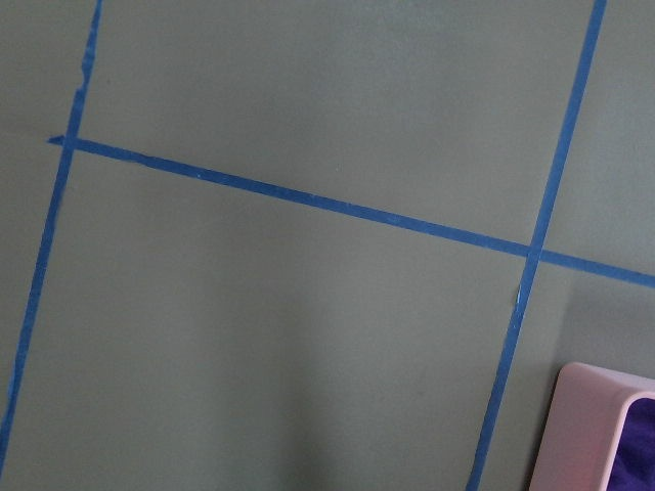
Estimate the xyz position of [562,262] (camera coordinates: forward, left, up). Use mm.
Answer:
(396, -195, -15)

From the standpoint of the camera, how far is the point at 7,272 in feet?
1.33

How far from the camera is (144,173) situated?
0.40 metres

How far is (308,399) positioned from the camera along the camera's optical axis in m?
0.40

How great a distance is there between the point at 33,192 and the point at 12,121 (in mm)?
63

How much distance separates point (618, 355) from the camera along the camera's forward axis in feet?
1.31

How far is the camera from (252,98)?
0.40 metres

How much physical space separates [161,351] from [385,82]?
29.6 centimetres

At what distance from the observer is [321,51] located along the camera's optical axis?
1.287 ft

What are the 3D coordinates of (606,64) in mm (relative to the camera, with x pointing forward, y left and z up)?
(389, -229, 148)

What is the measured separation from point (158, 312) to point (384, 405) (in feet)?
0.68

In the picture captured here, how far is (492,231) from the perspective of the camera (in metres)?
0.40

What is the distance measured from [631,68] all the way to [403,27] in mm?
191

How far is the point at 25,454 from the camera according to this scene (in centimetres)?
41.1

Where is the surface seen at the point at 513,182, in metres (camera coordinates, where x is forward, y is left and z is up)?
(0.394, -0.153, 0.051)

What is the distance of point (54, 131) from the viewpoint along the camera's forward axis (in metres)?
0.40

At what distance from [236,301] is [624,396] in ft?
0.95

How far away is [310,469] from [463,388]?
0.15m
